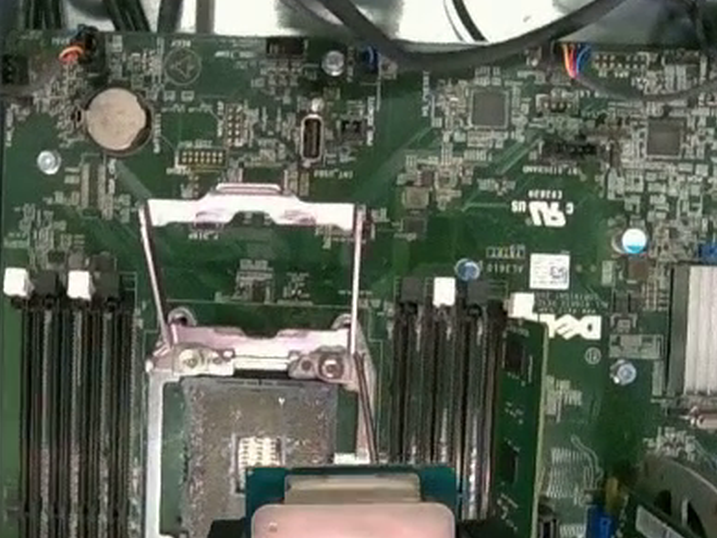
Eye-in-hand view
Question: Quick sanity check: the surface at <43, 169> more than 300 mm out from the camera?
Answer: no

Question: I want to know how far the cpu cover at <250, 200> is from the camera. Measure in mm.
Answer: 240

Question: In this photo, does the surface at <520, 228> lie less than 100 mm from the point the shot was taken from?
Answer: no

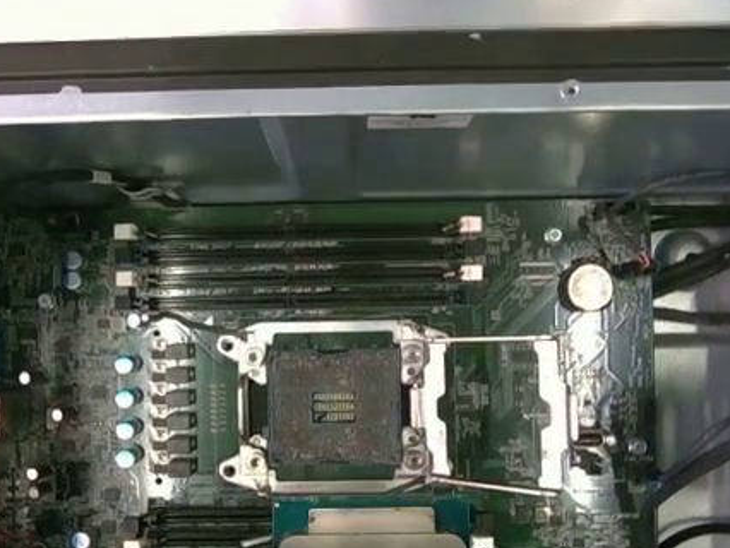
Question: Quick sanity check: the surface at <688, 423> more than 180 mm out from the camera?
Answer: yes

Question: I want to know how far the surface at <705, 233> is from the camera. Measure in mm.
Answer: 329

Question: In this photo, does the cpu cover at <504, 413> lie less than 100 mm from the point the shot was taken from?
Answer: no

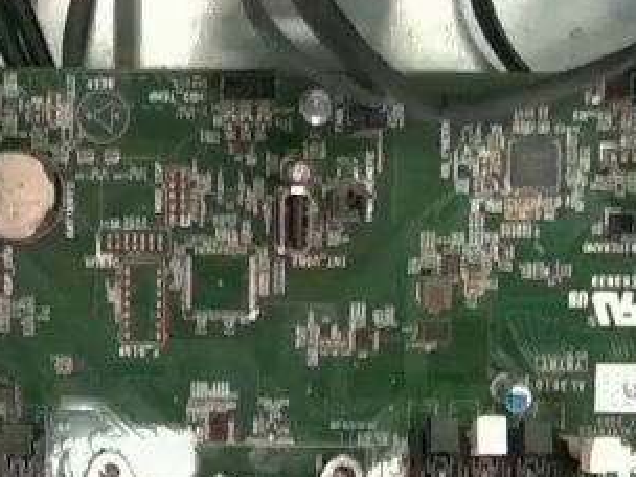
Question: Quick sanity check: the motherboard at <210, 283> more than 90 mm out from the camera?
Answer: yes

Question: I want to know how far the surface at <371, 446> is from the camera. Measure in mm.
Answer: 204

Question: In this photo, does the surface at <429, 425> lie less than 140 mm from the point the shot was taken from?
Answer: no

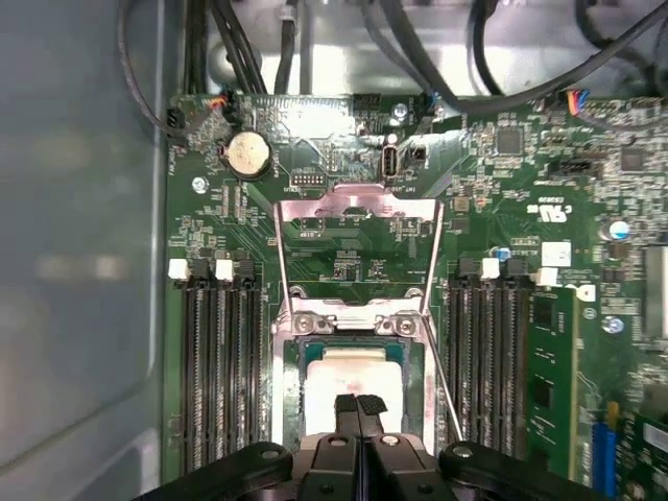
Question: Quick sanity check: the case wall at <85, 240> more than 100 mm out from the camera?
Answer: yes

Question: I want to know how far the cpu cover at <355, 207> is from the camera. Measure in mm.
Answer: 190

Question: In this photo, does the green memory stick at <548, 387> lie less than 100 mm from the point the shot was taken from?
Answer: no

